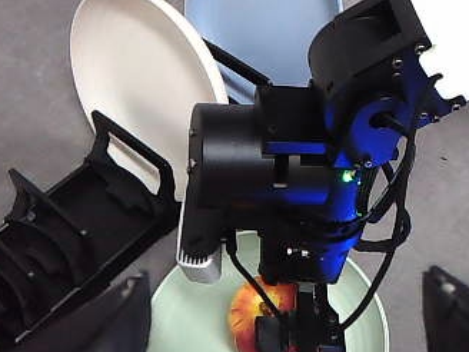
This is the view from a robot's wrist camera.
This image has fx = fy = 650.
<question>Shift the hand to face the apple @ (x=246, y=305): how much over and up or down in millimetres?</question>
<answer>33 mm left, 221 mm down.</answer>
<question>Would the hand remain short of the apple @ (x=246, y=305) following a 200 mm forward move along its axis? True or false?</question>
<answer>True.</answer>
